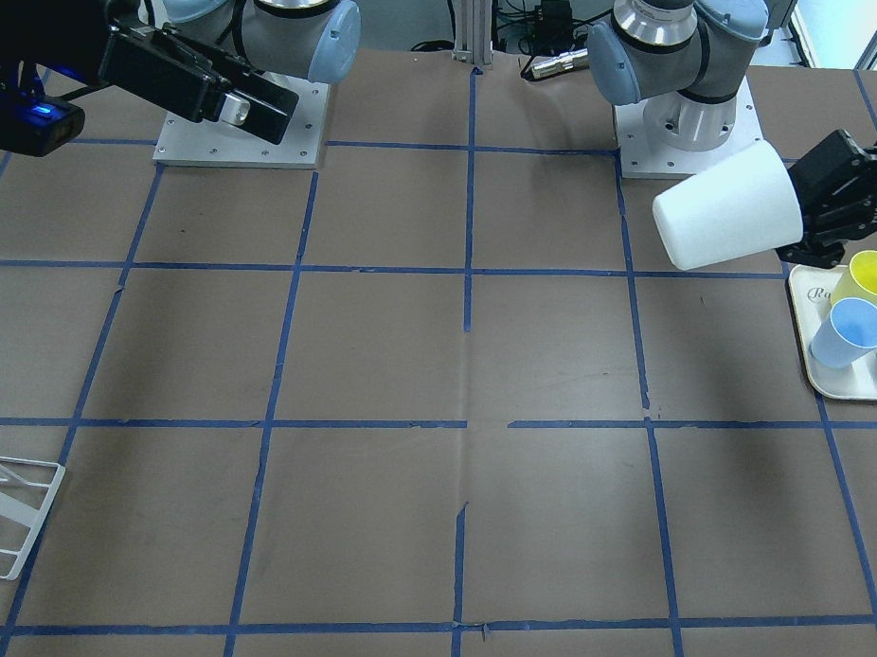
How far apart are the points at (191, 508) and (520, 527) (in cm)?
39.1
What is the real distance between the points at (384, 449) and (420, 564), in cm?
14.9
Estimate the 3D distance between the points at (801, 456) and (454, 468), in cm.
44.7
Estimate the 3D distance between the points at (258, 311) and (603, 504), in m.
0.54
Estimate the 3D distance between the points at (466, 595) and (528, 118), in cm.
76.6
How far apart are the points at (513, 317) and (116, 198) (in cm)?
63.5
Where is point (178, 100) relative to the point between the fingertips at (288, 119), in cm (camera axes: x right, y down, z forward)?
-3.4, 1.6, -8.8
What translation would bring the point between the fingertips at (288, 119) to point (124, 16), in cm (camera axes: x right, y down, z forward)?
-8.5, -4.9, -5.5
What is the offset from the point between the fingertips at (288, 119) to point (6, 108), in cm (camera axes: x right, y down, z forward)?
-15.9, 1.1, -5.8
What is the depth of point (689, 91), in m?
1.02
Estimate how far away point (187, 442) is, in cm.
82.6
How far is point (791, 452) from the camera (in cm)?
85.4
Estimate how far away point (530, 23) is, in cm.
223.6
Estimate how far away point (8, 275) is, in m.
0.94
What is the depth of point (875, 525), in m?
0.81
